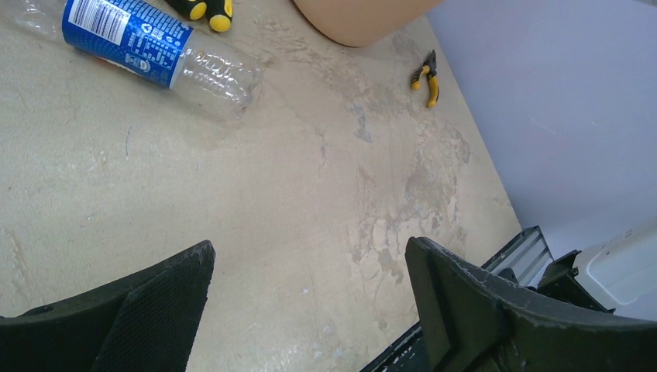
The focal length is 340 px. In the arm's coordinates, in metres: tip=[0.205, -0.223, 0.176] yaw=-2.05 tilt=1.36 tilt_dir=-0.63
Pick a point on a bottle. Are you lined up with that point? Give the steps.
Bottle: pixel (122, 30)
Going straight down, the gripper lands at: (200, 291)
Error right in the picture ≈ -0.107 m
Error up in the picture ≈ 0.167 m
Picture right, in the arm's axes = (cos(yaw), sin(yaw)) = (cos(-2.05), sin(-2.05)) = (-0.461, -0.887)
Picture up, in the arm's axes = (-sin(yaw), cos(yaw)) = (0.887, -0.461)
Move = error right × picture right + error up × picture up = -0.107 × (-0.461, -0.887) + 0.167 × (0.887, -0.461) = (0.197, 0.018) m
Target = tip + move = (0.205, -0.223) + (0.197, 0.018) = (0.402, -0.205) m
Length of the move = √(0.197² + 0.018²) = 0.198 m
Lined up (within 0.02 m)? 0.198 ≥ 0.02, so no
